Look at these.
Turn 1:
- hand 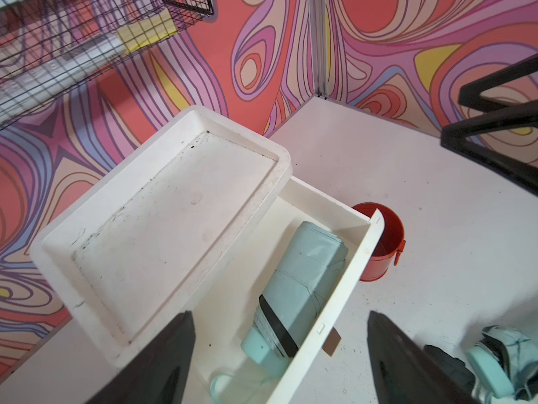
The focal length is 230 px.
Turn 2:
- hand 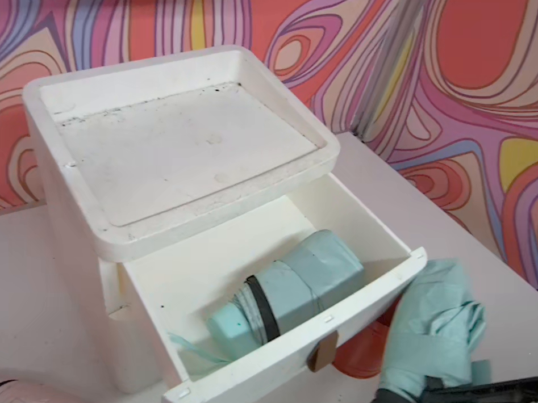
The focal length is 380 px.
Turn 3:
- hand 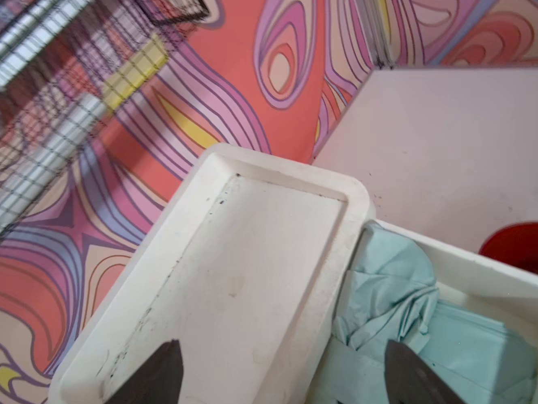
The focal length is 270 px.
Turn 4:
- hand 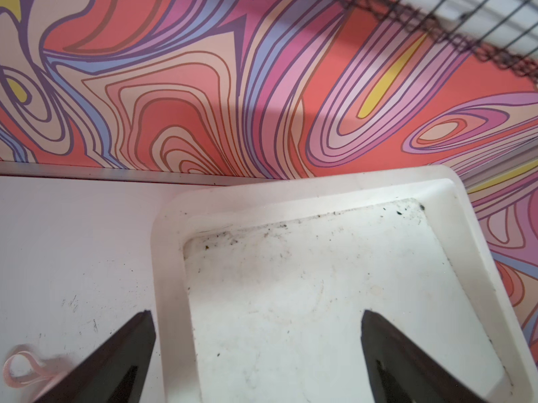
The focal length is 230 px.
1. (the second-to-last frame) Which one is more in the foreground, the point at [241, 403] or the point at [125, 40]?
The point at [241, 403].
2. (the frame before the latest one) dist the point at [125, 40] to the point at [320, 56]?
38.6 centimetres.
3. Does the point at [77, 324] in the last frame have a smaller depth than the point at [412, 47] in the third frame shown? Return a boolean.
True
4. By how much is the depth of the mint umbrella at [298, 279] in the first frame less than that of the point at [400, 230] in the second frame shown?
49.4 centimetres.
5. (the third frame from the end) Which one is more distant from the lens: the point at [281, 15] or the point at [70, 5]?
The point at [281, 15].
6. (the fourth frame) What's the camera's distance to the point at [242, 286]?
14.9 centimetres.
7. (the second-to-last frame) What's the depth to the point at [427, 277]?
18.5 centimetres.
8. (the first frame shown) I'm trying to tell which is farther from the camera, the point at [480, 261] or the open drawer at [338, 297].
The point at [480, 261].
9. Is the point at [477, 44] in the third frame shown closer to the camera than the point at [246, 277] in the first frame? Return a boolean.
False
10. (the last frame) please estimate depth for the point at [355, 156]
49.7 centimetres.
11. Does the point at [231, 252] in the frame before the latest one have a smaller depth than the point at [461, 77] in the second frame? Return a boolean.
True
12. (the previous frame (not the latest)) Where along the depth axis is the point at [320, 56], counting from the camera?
59.4 centimetres.
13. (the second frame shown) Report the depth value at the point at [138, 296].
26.6 centimetres.
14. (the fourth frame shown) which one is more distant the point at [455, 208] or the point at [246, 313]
The point at [455, 208].
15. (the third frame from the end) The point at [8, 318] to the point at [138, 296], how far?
31.1 centimetres.
